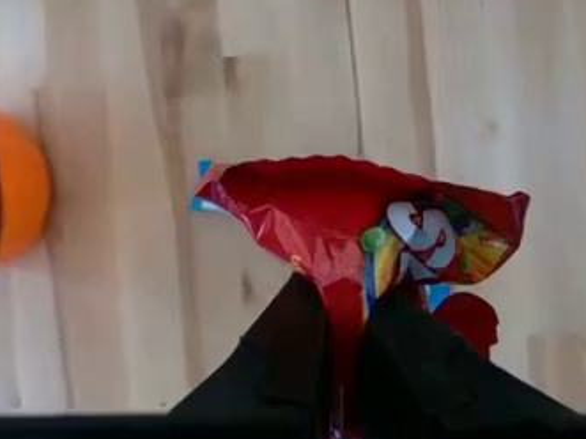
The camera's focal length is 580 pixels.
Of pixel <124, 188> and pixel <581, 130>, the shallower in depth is pixel <581, 130>.
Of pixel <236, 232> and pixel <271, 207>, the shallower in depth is pixel <271, 207>.
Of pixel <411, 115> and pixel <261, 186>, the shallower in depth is pixel <261, 186>.
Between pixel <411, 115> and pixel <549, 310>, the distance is 14.2 cm.
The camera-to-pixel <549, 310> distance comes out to 34.3 cm.
